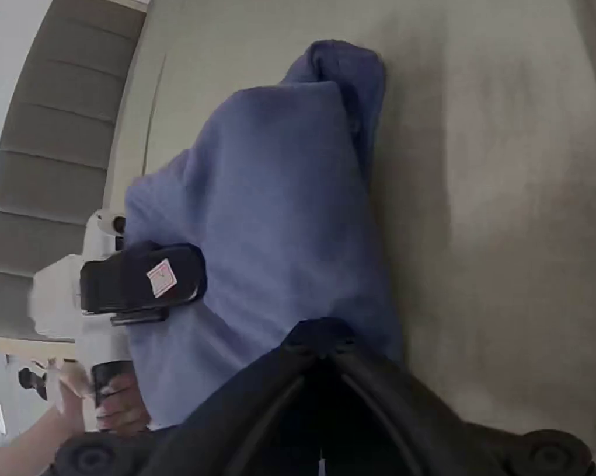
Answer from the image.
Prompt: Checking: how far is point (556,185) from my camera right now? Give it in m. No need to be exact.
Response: Approx. 0.07 meters

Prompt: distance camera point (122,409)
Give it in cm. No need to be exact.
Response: Approx. 24 centimeters

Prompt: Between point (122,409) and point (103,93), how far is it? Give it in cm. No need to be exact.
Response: Approx. 94 centimeters

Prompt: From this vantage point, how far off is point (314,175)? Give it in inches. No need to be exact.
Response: Approx. 5 inches

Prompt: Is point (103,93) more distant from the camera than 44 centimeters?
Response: Yes

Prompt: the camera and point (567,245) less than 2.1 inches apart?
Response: No

